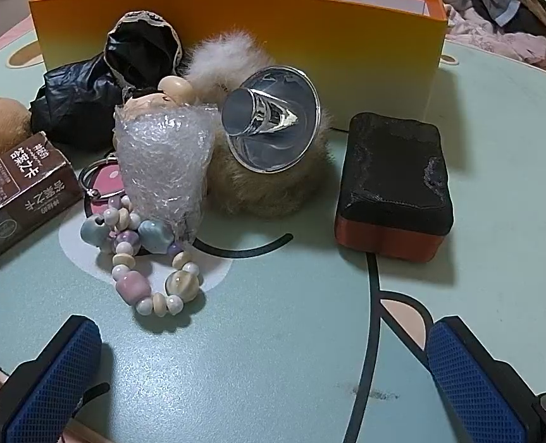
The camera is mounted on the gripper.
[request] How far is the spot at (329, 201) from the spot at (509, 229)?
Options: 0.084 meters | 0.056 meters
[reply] 0.084 meters
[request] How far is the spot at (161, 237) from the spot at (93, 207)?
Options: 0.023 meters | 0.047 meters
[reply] 0.047 meters
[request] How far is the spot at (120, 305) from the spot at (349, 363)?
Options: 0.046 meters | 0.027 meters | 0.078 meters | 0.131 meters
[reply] 0.078 meters
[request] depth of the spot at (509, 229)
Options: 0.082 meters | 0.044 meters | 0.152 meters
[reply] 0.152 meters
